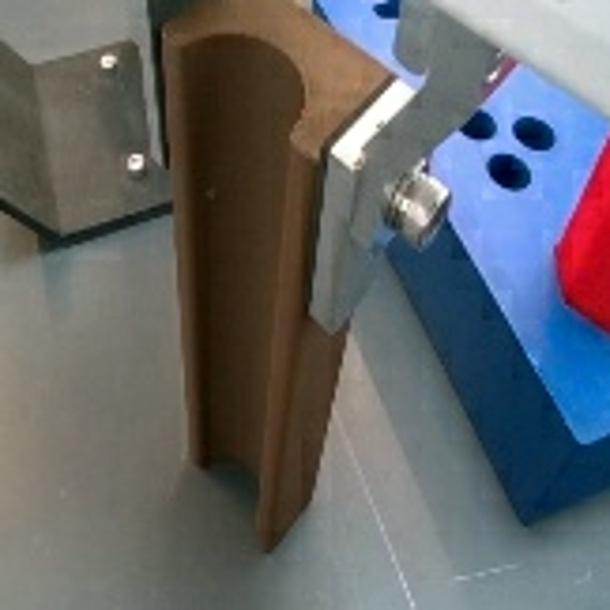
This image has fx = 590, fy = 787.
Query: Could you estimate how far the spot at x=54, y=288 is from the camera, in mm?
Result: 280mm
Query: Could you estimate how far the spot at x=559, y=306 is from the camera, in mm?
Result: 236mm
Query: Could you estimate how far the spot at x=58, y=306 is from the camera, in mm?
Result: 275mm
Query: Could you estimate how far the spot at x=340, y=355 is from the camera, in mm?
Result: 180mm
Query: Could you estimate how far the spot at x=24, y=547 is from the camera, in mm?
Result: 217mm
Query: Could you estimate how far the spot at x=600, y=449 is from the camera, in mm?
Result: 217mm
